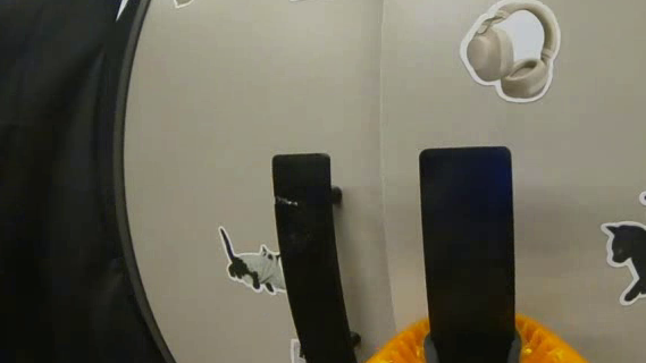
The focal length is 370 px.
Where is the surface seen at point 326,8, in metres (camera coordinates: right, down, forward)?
(-0.006, -0.116, 0.200)

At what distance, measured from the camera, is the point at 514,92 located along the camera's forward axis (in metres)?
0.147

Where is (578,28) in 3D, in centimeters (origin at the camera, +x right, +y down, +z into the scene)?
(11.8, -8.6, 12.9)

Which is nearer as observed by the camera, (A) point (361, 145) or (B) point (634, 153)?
(B) point (634, 153)

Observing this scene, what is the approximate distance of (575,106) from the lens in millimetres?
133

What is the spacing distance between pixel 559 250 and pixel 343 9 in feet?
0.627

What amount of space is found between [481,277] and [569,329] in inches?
3.35

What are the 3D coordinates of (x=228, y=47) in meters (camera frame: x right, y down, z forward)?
(-0.074, -0.100, 0.236)

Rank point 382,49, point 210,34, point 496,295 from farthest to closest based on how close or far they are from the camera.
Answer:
1. point 210,34
2. point 382,49
3. point 496,295

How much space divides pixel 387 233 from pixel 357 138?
0.057 m

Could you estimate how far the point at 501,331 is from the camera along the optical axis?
0.358 feet

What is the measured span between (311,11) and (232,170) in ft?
0.396

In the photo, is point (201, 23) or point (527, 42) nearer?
point (527, 42)

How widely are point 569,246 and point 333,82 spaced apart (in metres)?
0.157

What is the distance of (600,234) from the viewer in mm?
130

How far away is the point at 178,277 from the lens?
265 mm

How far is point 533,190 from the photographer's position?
14.5 centimetres

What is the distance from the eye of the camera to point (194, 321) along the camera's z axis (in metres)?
0.264

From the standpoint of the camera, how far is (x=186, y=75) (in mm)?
256

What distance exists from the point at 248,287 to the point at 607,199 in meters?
0.218

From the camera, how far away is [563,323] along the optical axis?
0.459ft

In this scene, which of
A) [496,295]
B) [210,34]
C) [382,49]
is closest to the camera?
[496,295]
